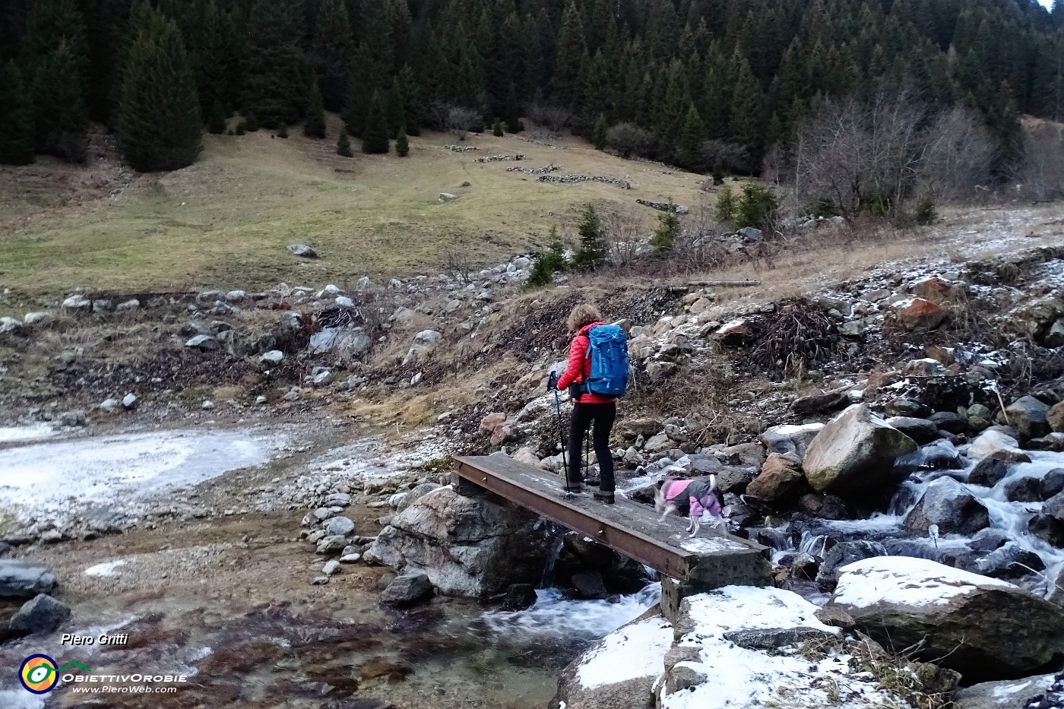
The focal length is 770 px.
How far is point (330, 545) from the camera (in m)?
8.258
